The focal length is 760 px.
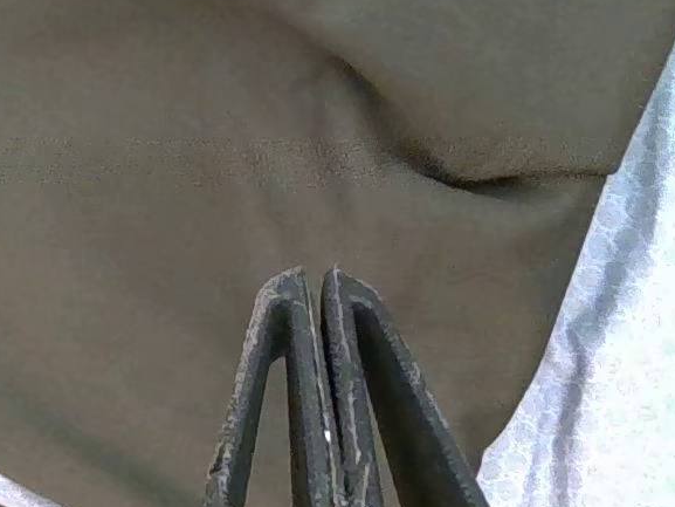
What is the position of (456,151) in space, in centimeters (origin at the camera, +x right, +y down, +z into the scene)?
(3.0, -2.6, 20.5)

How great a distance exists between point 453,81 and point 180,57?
0.072 meters

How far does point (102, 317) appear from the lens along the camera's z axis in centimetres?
21.4

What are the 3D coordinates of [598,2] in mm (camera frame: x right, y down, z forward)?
(65, -63, 204)

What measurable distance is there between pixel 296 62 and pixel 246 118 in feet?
0.064

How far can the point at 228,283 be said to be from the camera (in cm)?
20.9

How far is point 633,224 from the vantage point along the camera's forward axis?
0.203 meters

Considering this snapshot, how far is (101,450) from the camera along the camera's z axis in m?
0.223

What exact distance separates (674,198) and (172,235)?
0.131 metres

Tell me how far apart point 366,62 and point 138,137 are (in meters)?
0.065

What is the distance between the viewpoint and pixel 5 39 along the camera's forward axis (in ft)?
0.678

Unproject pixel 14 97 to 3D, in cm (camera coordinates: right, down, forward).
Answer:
(-9.3, -4.4, 20.8)

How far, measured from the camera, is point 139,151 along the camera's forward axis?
0.206 meters

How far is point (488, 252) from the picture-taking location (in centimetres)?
20.7

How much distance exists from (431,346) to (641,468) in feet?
0.209

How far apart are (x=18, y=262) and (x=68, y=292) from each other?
0.018 m

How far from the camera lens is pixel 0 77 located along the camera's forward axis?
20.8 centimetres

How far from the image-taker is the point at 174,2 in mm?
202
